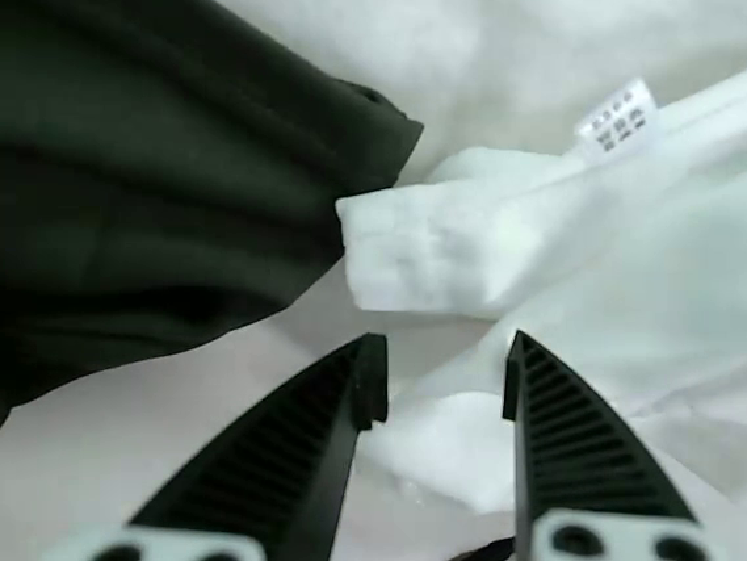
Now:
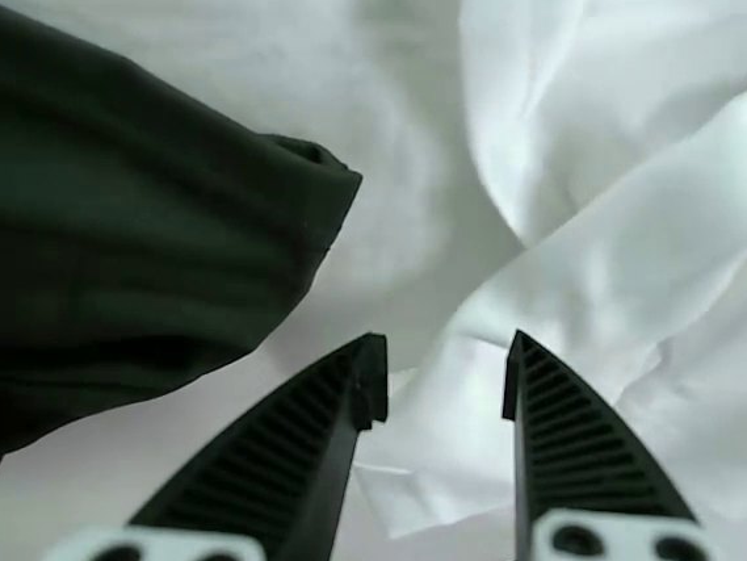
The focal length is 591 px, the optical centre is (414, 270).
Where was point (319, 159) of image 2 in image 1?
[374, 105]
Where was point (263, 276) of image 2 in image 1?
[304, 228]
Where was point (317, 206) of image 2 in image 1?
[371, 154]
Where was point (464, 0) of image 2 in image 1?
out of view
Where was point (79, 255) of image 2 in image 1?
[111, 193]
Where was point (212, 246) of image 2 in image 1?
[254, 191]
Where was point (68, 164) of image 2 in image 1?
[108, 92]
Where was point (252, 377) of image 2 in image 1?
[273, 338]
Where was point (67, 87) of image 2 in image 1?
[116, 4]
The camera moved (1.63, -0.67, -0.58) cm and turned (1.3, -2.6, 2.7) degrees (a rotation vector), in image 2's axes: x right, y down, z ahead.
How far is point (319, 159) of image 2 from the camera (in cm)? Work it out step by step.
Match in image 1: (374, 105)
Lens distortion: small
Without the rotation = (374, 105) rotated by (-1.3, 2.6, -2.7) degrees = (394, 121)
Parallax in x = 394 − 319 = 75 px
Pixels from centre = 394 − 414 = -20 px
Depth = (focal length × move right − pixels from centre × move ahead) ÷ parallax = (591 × 1.63 − (-20) × (-0.58)) ÷ 75 = (963.33 − 11.6) ÷ 75 = 951.73 ÷ 75 = 12.7 cm
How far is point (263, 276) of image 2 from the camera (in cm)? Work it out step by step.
Match in image 1: (304, 228)
Lens distortion: small
Without the rotation = (304, 228) rotated by (-1.3, 2.6, -2.7) degrees = (330, 246)
Parallax in x = 330 − 263 = 67 px
Pixels from centre = 330 − 414 = -84 px
Depth = (focal length × move right − pixels from centre × move ahead) ÷ parallax = (591 × 1.63 − (-84) × (-0.58)) ÷ 67 = (963.33 − 48.72) ÷ 67 = 914.61 ÷ 67 = 13.7 cm
